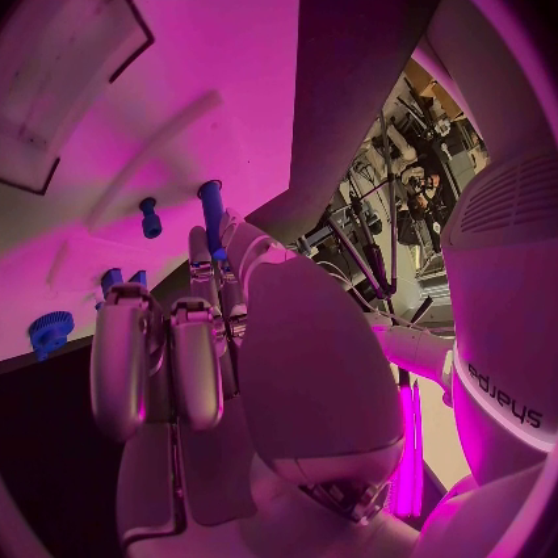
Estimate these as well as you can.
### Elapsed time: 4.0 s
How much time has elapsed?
The elapsed time is 4.0 s.

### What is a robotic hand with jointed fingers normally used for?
Grasping and handling objects

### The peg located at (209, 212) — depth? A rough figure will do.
5 inches.

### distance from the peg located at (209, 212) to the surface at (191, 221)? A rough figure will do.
approx 2 inches

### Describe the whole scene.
A robotic hand with jointed fingers reaches toward a pale table holding several blue parts, all under strong magenta light. A white robot body with dark lettering is on the right. A cluttered room with equipment is visible in the background.

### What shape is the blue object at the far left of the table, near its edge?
Round, with a toothed rim

